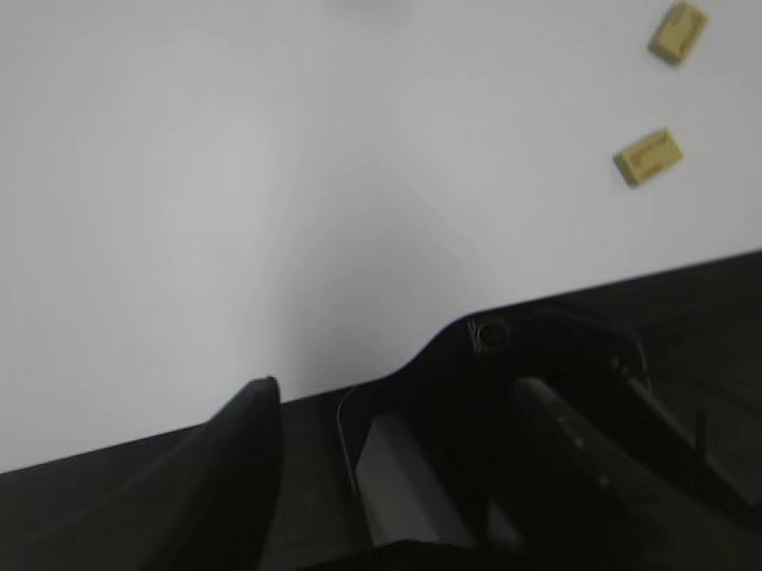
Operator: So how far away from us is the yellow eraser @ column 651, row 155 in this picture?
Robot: 13.0 in from the camera.
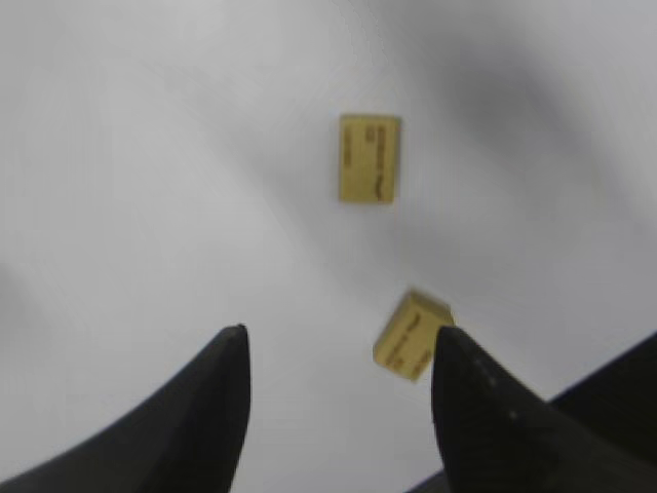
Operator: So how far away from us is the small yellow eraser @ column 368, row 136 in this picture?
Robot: 7.4 in from the camera.
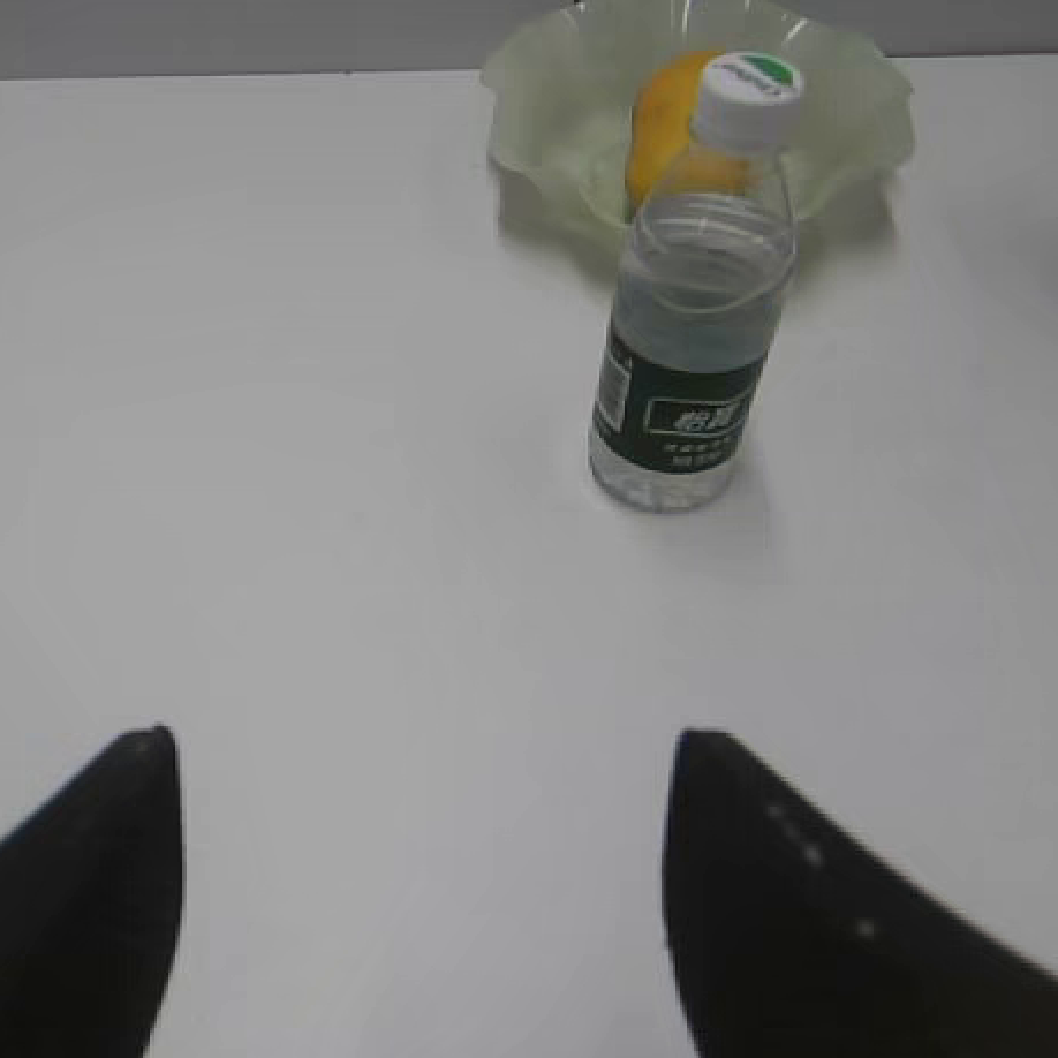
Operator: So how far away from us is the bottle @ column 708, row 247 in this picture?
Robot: 14.3 in from the camera.
